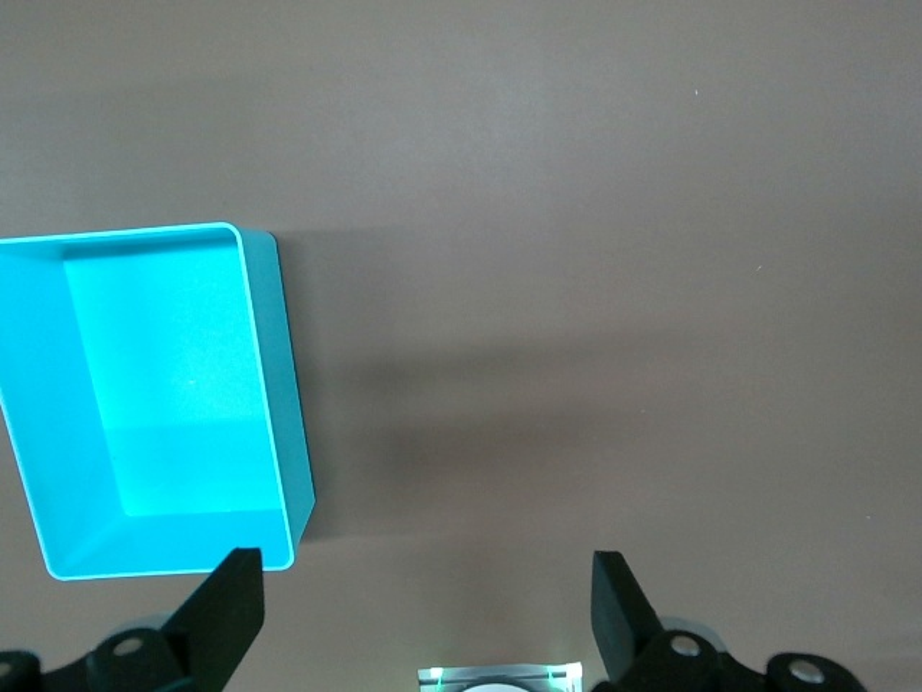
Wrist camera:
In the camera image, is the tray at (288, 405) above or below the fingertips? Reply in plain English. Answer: The tray at (288, 405) appears above the fingertips in the camera image.
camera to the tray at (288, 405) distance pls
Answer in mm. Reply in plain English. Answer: Depth: 548 millimeters.
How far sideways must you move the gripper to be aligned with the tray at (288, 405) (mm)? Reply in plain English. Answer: Approximately 164 millimeters to the left.
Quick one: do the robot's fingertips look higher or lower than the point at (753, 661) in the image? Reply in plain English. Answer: In the image, the robot's fingertips appear higher than the point at (753, 661).
